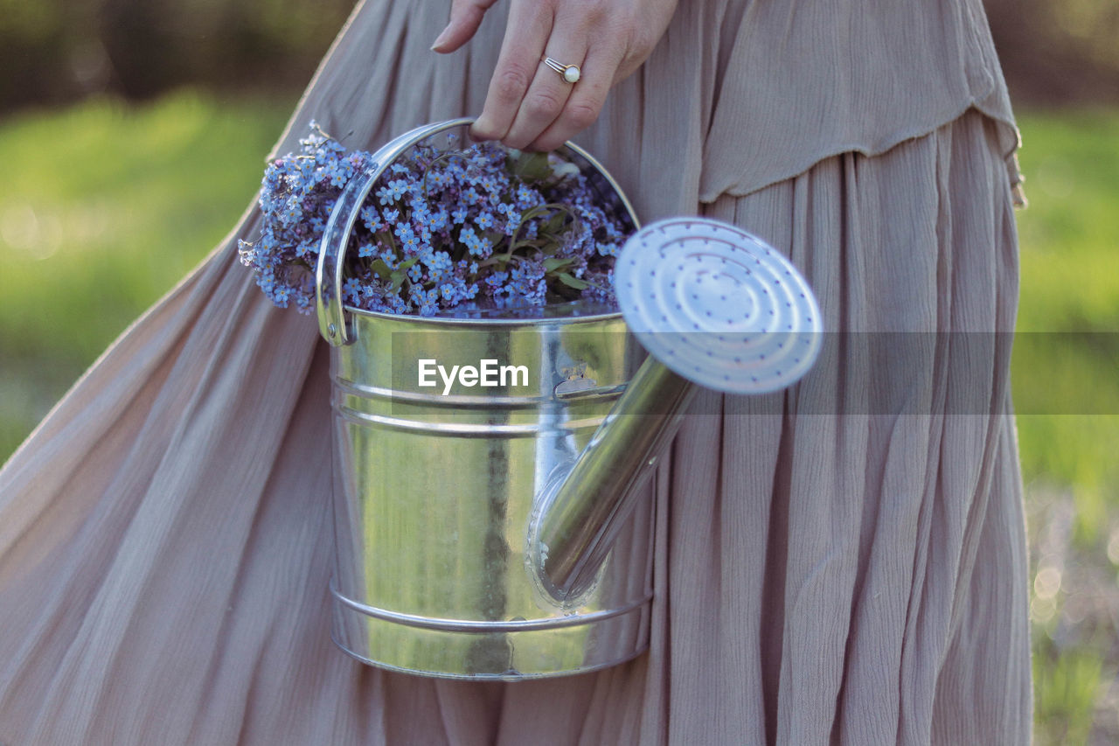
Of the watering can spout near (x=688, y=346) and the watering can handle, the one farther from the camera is the watering can handle.
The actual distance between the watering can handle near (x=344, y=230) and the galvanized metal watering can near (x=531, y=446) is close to 135 mm.
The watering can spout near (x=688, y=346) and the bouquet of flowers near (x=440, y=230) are 191 mm apart.
